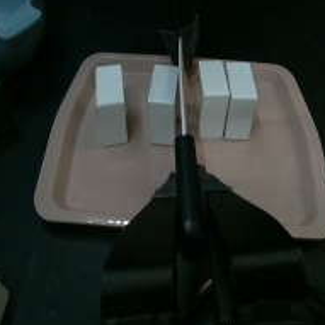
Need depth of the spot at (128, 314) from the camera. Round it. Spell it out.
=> seven centimetres
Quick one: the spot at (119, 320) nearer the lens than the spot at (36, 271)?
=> yes
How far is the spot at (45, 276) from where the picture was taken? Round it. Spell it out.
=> sixteen centimetres
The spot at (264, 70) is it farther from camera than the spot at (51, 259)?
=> yes
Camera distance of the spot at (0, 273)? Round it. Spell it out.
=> sixteen centimetres
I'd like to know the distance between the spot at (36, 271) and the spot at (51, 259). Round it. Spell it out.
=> one centimetre
